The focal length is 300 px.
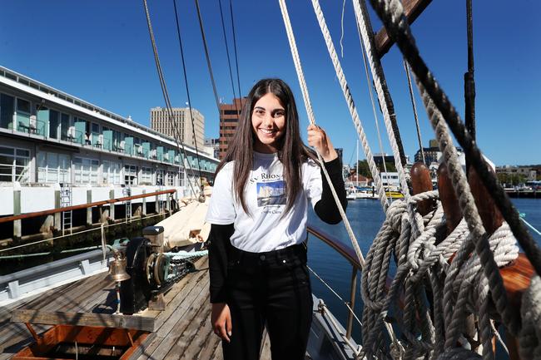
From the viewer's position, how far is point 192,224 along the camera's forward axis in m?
4.21

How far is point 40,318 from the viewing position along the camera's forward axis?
6.83 ft

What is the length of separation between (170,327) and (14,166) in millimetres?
16235

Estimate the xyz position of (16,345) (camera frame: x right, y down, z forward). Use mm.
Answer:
(-1896, 1235, 2248)

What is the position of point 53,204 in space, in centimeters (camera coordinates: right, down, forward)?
(-978, 113, 1359)

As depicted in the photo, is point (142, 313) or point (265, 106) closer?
point (265, 106)

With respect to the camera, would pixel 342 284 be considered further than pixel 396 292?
Yes

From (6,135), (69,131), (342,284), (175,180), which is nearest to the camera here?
(342,284)

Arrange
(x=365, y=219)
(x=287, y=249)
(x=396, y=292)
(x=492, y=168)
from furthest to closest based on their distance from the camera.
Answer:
1. (x=365, y=219)
2. (x=287, y=249)
3. (x=396, y=292)
4. (x=492, y=168)

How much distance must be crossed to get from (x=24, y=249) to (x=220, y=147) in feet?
99.8

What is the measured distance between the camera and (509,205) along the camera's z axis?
1.40 feet

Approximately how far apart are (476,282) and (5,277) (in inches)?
155

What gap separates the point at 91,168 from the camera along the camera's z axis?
19797mm

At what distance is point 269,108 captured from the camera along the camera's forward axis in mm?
1312

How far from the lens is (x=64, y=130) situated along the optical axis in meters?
17.7

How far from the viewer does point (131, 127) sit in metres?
23.6

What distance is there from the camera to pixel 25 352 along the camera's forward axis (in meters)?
2.10

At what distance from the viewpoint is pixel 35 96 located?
601 inches

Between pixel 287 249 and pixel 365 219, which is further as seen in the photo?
pixel 365 219

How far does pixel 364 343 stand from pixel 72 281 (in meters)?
3.75

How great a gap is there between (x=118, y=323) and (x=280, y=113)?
1.85m

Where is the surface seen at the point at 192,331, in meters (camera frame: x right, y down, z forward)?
(-0.64, 1.25, 2.48)

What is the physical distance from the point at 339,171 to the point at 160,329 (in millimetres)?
2129
